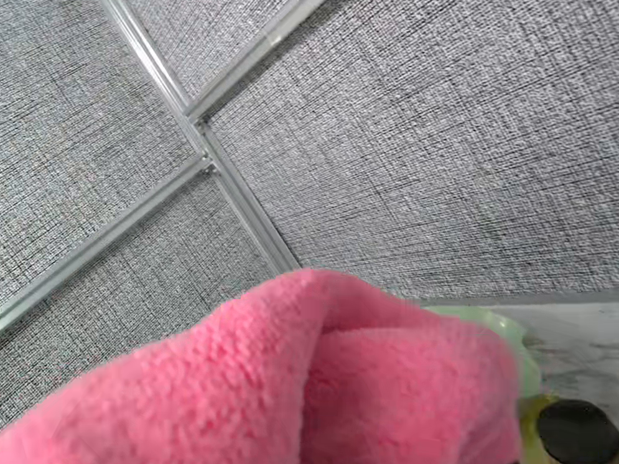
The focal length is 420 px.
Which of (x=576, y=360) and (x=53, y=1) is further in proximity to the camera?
(x=53, y=1)

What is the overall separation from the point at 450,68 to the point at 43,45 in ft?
2.155

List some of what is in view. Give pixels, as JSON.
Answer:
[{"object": "cloth", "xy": [206, 443]}]

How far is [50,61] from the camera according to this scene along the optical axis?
66.1 centimetres

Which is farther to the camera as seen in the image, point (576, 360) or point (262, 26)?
point (262, 26)

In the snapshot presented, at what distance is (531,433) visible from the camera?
16.28 inches

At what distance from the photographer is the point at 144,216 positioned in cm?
73.2

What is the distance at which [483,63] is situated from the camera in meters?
0.525

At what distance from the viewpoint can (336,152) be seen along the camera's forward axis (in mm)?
709

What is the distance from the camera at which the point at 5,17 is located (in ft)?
2.036

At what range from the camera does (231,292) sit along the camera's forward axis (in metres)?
0.835

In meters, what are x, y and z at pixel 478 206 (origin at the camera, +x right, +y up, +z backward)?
(0.213, 0.034, -0.630)

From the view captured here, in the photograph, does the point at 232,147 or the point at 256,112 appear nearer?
the point at 256,112

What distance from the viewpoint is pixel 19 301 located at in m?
0.573

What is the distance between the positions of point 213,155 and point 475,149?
474 millimetres

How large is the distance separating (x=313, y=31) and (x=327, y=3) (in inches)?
1.64

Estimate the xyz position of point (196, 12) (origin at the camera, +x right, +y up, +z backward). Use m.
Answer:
(-0.197, 0.357, -0.691)

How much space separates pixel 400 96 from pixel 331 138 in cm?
13.4
